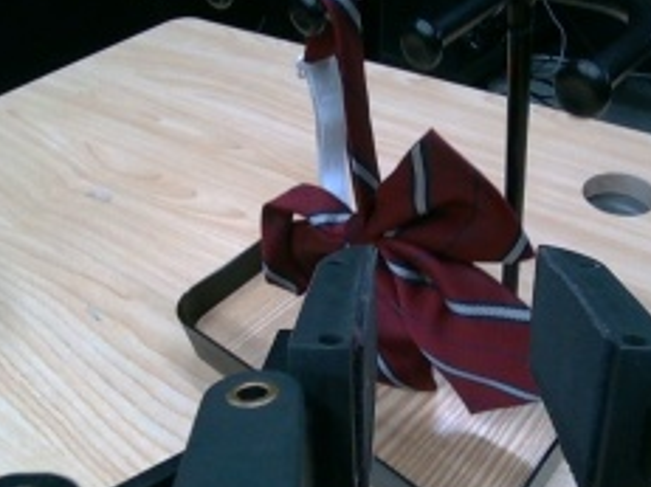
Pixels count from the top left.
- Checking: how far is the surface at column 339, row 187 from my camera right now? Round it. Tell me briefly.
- The camera is separated from the surface at column 339, row 187 by 25 centimeters.
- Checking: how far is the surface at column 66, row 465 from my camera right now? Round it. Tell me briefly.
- The camera is separated from the surface at column 66, row 465 by 30 centimeters.
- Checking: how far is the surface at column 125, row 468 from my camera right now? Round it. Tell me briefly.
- The camera is separated from the surface at column 125, row 468 by 29 centimeters.
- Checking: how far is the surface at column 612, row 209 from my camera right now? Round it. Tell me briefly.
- The camera is separated from the surface at column 612, row 209 by 39 centimeters.
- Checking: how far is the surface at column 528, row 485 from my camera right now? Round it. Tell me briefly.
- The camera is separated from the surface at column 528, row 485 by 22 centimeters.
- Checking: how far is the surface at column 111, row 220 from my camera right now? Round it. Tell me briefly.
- The camera is separated from the surface at column 111, row 220 by 45 centimeters.
